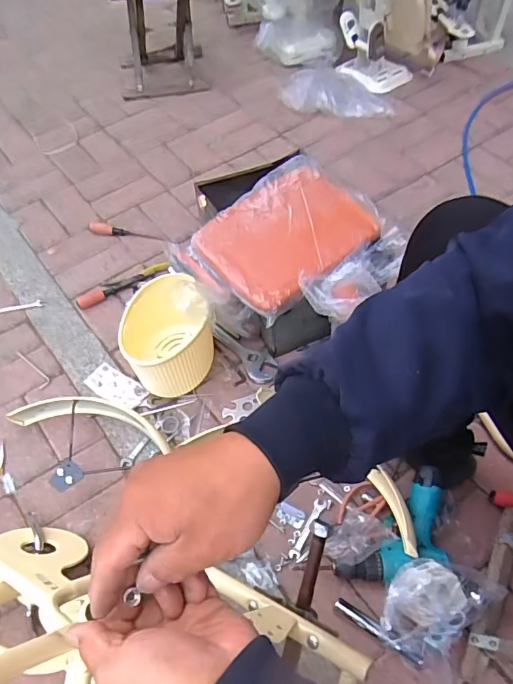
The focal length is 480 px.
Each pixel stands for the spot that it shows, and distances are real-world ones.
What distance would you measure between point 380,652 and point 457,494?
0.982ft

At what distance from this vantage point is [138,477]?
276 millimetres

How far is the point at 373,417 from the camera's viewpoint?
0.954ft

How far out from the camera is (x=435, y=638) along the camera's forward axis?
652 millimetres

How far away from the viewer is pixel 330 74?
1584 mm

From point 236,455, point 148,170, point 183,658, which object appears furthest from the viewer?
point 148,170

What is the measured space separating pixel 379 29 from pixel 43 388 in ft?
4.47

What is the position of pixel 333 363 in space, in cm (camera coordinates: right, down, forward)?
(4.9, 1.9, 30.6)

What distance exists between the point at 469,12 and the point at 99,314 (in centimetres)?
140.9

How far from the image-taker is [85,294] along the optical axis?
1.15 meters

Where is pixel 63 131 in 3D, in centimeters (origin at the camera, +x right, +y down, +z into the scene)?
(-58.9, -60.1, 157.3)

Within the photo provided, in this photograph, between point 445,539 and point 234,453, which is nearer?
point 234,453

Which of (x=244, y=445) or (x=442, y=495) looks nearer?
(x=244, y=445)

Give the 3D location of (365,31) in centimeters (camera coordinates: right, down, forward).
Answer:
(30.7, -84.3, 154.2)

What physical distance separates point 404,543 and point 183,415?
1.557 feet

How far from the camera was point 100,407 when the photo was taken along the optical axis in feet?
3.05

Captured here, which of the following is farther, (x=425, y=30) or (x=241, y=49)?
(x=241, y=49)

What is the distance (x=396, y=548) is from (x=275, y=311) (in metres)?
0.45

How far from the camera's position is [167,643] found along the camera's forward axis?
231 mm

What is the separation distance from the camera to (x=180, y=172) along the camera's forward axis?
1426mm

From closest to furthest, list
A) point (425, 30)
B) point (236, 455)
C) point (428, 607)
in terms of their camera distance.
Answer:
point (236, 455), point (428, 607), point (425, 30)

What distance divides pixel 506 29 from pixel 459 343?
1.68 meters

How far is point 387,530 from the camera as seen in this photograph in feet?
2.46
